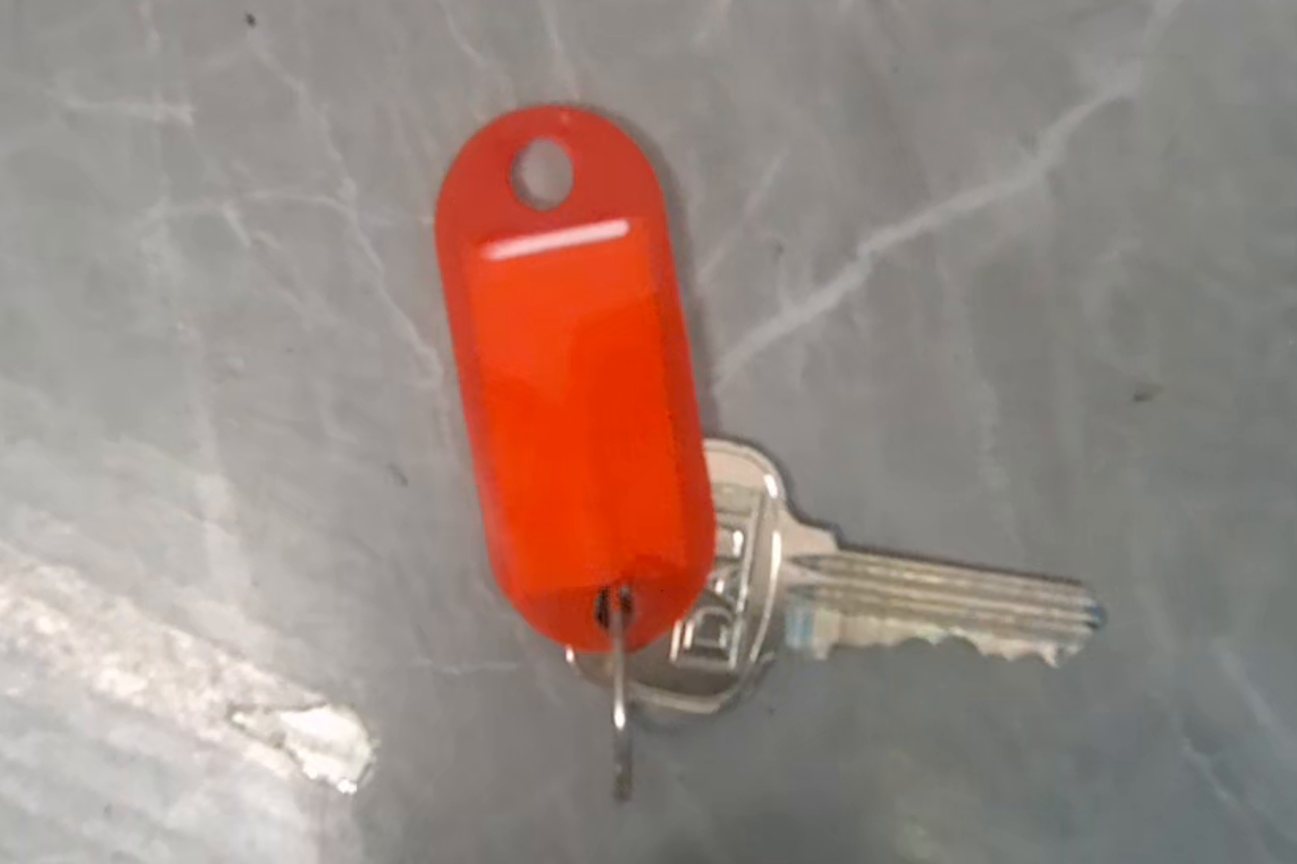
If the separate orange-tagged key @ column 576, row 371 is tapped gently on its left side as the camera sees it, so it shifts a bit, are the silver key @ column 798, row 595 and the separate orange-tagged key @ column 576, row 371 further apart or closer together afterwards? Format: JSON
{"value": "closer together"}
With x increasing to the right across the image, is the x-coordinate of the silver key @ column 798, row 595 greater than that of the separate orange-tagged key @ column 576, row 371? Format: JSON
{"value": "yes"}
